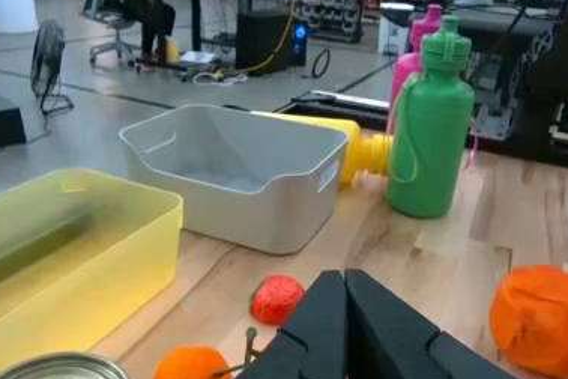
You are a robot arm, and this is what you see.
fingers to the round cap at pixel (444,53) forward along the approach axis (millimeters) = 368
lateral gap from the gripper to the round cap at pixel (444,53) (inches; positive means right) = 5
